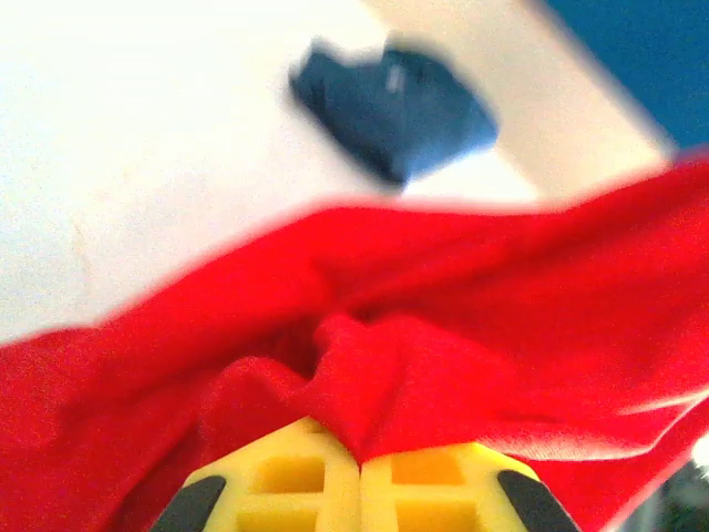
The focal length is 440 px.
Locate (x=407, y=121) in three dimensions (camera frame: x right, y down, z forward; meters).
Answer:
(0.050, -0.138, 0.416)

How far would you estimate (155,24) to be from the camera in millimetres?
386

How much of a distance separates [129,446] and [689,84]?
627 mm

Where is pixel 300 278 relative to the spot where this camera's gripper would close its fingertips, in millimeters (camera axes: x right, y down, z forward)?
(-28, -28, 118)

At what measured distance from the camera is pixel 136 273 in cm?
27.9

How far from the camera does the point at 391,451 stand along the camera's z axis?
2.78 inches

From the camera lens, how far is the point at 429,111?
45.7 centimetres

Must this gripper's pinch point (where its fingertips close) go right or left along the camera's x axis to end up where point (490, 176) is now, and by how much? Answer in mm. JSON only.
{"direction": "right", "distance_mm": 166}

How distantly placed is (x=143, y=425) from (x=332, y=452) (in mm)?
182

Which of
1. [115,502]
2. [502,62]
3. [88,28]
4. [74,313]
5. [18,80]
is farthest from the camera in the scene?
[502,62]

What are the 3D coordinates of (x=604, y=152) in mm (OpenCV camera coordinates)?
(325, -147, 564)

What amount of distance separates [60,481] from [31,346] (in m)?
0.07

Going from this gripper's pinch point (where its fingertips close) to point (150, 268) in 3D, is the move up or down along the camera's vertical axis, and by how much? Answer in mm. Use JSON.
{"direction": "up", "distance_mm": 33}

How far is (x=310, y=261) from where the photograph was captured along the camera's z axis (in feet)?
0.69

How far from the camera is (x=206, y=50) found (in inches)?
15.85

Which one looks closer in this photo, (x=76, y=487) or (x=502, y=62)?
(x=76, y=487)

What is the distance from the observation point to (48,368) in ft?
0.69

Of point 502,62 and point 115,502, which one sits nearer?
point 115,502

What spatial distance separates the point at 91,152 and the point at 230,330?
0.617 feet

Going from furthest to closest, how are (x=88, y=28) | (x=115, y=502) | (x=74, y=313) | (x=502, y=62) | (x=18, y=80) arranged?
(x=502, y=62) > (x=88, y=28) > (x=18, y=80) > (x=74, y=313) > (x=115, y=502)

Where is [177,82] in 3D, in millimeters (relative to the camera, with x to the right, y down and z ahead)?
(-151, -155, 368)

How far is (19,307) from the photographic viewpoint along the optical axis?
239mm

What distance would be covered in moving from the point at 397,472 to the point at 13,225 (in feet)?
0.94

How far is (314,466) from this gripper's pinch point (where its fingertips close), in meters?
0.02

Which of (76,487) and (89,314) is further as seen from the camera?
(89,314)

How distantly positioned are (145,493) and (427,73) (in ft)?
1.61

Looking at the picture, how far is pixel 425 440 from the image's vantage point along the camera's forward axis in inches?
2.87
